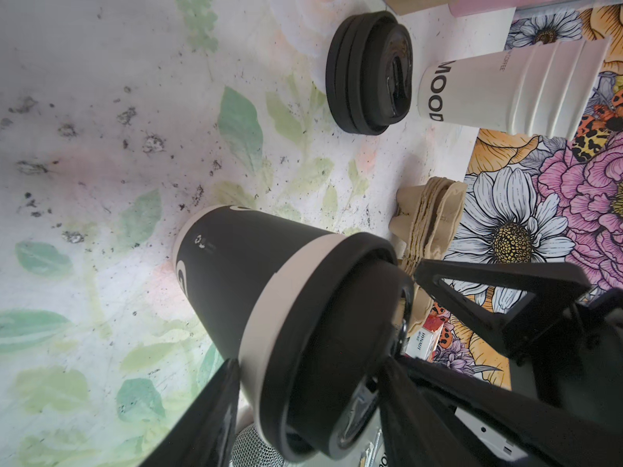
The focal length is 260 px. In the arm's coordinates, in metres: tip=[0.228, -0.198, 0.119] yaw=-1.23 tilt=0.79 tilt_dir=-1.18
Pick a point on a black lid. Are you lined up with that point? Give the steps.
Black lid: at (331, 323)
Where the gripper would land if lowered vertically: (312, 374)
Gap right in the image ≈ 0.005 m
Gap up in the image ≈ 0.023 m
Image right, in the arm's axes = (cos(yaw), sin(yaw)) = (cos(-1.23), sin(-1.23)) = (0.334, -0.942)
Image up, in the arm's axes = (-sin(yaw), cos(yaw)) = (0.942, 0.334)
Move = gap right × image right + gap up × image up = 0.005 × (0.334, -0.942) + 0.023 × (0.942, 0.334) = (0.023, 0.003) m
New position = tip + move = (0.228, -0.198) + (0.023, 0.003) = (0.251, -0.195) m
Length of the move = √(0.023² + 0.003²) = 0.023 m
Lined up (within 0.02 m)? 0.023 ≥ 0.02, so no
